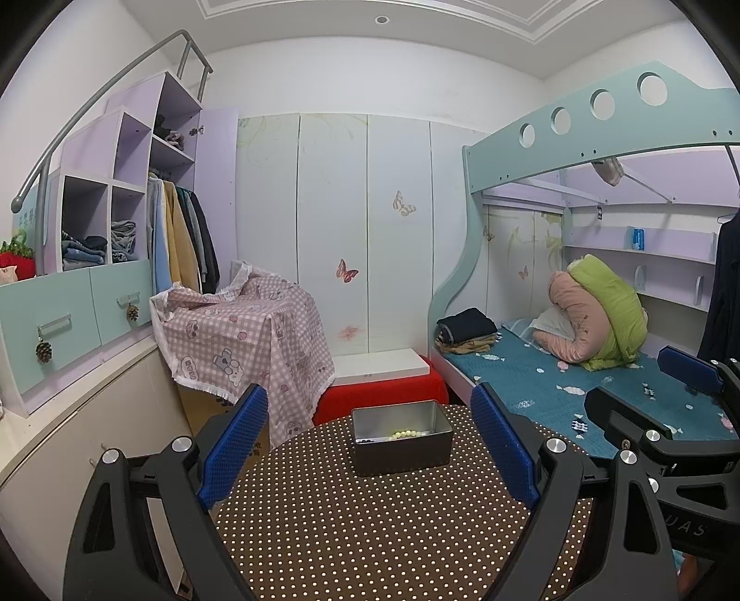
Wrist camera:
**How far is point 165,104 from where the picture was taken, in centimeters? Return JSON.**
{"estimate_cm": 91}

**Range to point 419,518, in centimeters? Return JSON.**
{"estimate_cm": 29}

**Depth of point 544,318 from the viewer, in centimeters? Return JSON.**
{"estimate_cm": 151}

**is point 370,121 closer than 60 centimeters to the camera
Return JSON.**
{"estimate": false}

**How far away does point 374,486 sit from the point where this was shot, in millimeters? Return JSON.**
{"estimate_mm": 352}

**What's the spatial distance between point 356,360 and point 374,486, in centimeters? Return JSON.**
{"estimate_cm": 129}

